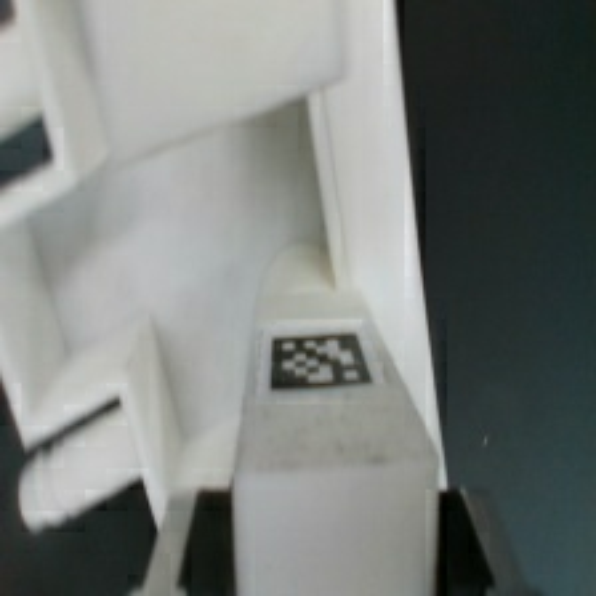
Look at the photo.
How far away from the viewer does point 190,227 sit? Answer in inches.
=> I'd estimate 5.7 in.
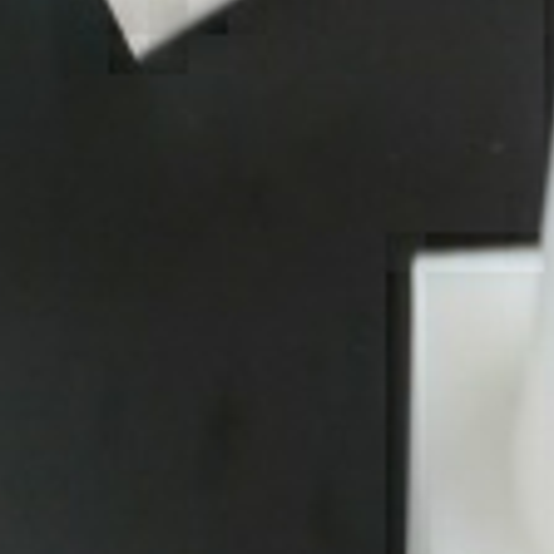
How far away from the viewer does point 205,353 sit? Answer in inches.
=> I'd estimate 8.3 in.
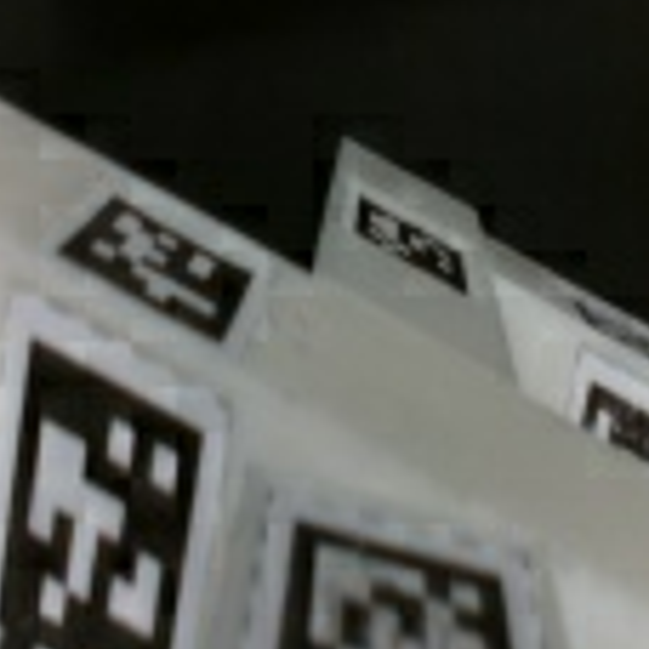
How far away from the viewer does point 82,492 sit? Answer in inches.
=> I'd estimate 3.9 in.
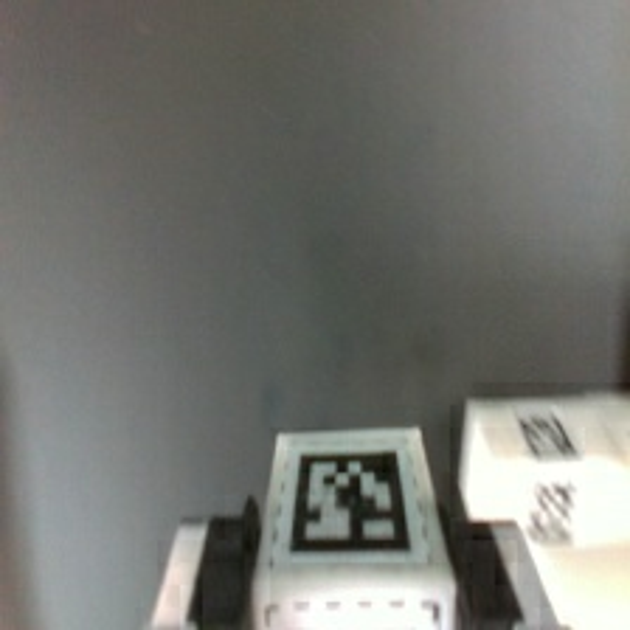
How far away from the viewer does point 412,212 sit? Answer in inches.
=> I'd estimate 8.3 in.
